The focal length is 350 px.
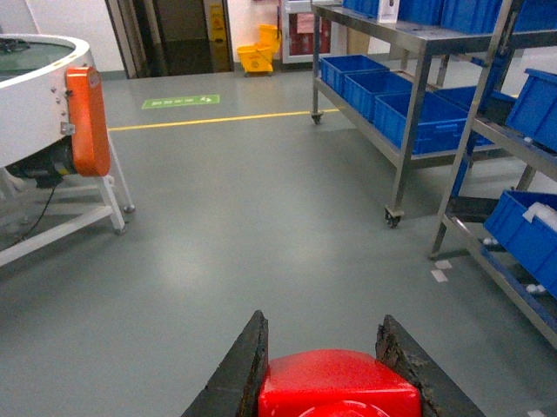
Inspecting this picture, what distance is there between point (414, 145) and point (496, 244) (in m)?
0.552

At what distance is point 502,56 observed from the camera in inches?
42.36

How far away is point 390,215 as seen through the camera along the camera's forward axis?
68.49 inches

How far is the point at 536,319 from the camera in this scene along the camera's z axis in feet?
3.413

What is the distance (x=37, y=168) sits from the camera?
1.404 metres

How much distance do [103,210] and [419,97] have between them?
152.5 cm

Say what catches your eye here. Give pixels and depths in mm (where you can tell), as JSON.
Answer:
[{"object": "grey floor", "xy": [262, 235]}, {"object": "red block", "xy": [338, 384], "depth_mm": 71}]

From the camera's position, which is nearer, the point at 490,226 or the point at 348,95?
the point at 490,226

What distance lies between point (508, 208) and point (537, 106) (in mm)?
380

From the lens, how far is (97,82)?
143.2 cm

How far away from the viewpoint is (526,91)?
105.9 centimetres

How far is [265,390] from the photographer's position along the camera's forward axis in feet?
0.233

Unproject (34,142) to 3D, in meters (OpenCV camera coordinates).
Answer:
(-0.886, -0.266, 1.237)

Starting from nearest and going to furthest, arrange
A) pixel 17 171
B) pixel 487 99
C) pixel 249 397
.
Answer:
pixel 249 397 < pixel 487 99 < pixel 17 171

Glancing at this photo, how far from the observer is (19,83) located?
1153 millimetres

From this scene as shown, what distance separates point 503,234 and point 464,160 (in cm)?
30.7

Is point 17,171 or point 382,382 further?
point 17,171

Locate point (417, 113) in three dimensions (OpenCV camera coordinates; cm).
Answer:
(55.2, -43.1, 143.6)
